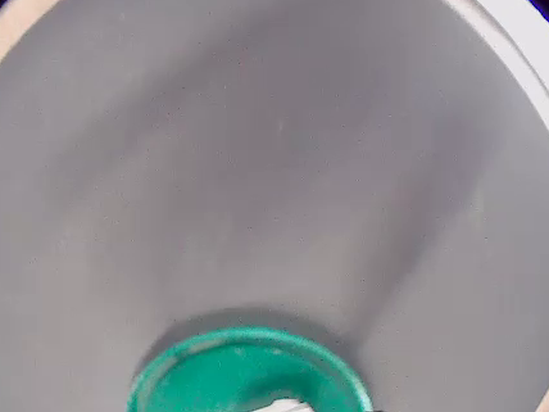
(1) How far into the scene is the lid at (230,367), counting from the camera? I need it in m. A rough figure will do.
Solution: 0.10 meters
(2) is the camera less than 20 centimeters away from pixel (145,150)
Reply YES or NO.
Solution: YES
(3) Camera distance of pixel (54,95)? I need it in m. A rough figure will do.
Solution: 0.11 meters
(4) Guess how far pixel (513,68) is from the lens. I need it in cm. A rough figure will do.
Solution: 14 centimeters
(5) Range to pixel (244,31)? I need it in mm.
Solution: 118 millimeters
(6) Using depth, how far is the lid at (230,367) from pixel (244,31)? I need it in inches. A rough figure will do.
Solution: 5 inches
